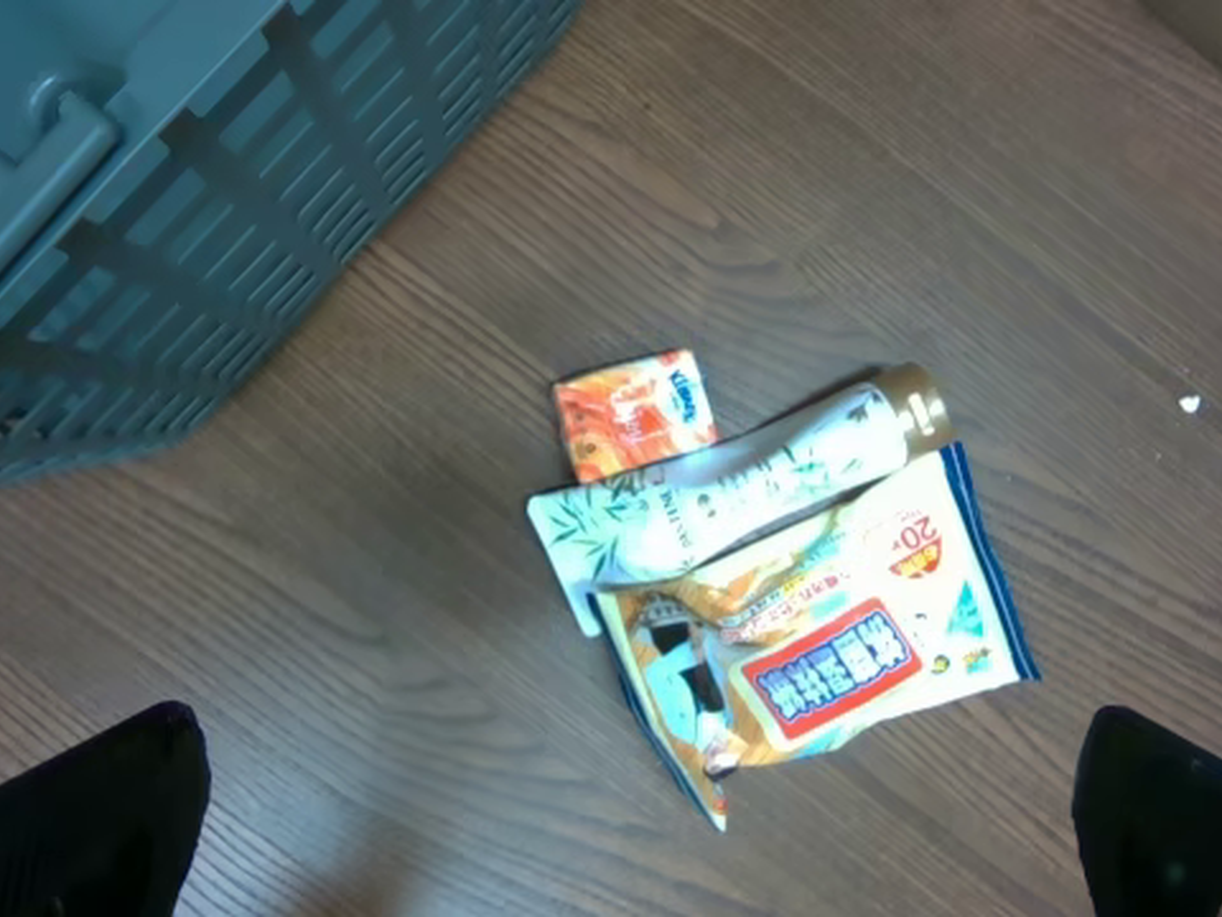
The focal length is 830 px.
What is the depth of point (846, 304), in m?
0.457
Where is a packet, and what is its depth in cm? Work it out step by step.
Pixel: (843, 625)
Endpoints: (640, 720), (996, 568)
Apparent size = √((996 - 640)² + (720 - 568)²) = 387 px
Physical size ≈ 20.0 cm
Depth = focal length · physical size / apparent size = 830 · 20.0 / 387 = 42.9 cm
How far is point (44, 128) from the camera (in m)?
0.186
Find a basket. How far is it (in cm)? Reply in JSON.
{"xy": [113, 169], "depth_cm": 19.2}
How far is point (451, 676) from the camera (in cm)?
43.3
